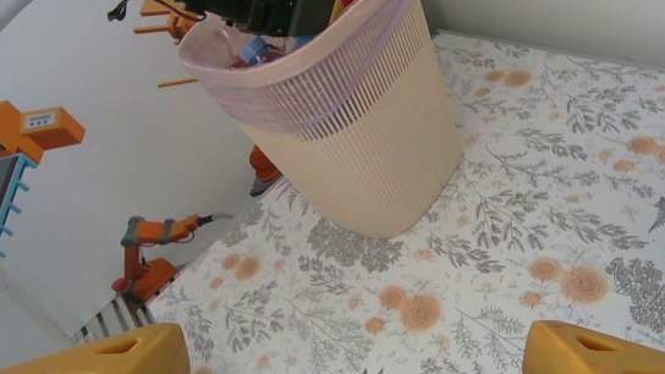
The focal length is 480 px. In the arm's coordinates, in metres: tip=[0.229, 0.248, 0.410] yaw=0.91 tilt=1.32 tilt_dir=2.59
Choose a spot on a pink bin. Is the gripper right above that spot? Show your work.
Pink bin: pixel (364, 124)
Spot straight below the gripper: below the picture
Gap right in the picture ≈ -0.073 m
Gap up in the picture ≈ 0.354 m
Picture right, in the arm's axes = (cos(yaw), sin(yaw)) = (cos(0.91), sin(0.91)) = (0.614, 0.790)
Picture up, in the arm's axes = (-sin(yaw), cos(yaw)) = (-0.790, 0.614)
Move = gap right × picture right + gap up × picture up = -0.073 × (0.614, 0.790) + 0.354 × (-0.790, 0.614) = (-0.324, 0.160) m
Goal = tip + move = (0.229, 0.248) + (-0.324, 0.160) = (-0.095, 0.408) m
Distance to move = √((-0.324)² + 0.160²) = 0.361 m
Lined up (within 0.02 m)? 0.361 ≥ 0.02, so no
